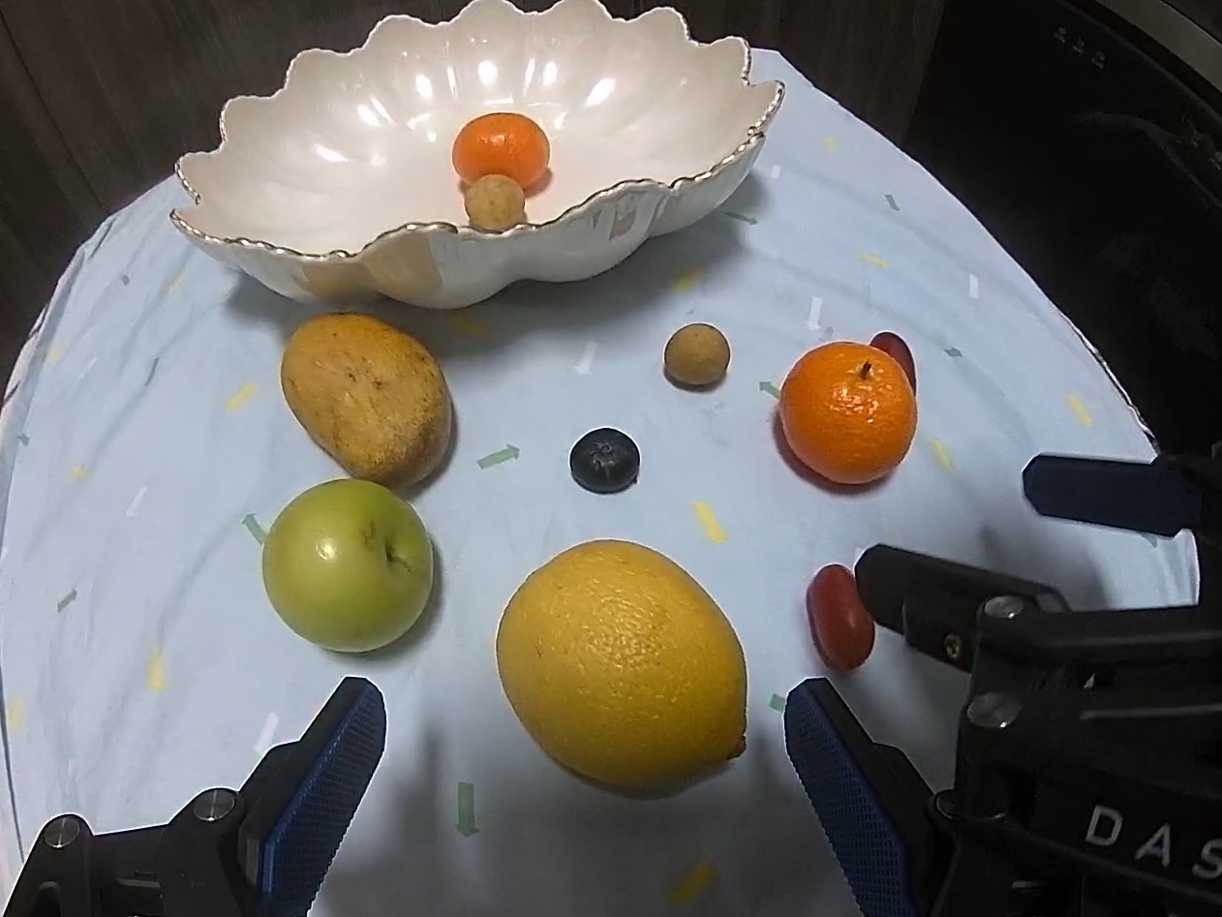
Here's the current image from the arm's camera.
Operator: For the big lemon to end up at the mango, does it shift right or left?
Robot: left
Operator: Within the camera frame, is the green apple situated up or down from the mandarin?
Robot: down
Operator: In camera terms, the target is the blueberry seen at column 605, row 459: what left/right, up/down and forward/back move should the small brown longan seen at column 494, row 201 make to get there? In centimeters, please. Roughly is fine. Use signs: + is right and down and forward.
Robot: [4, 12, -4]
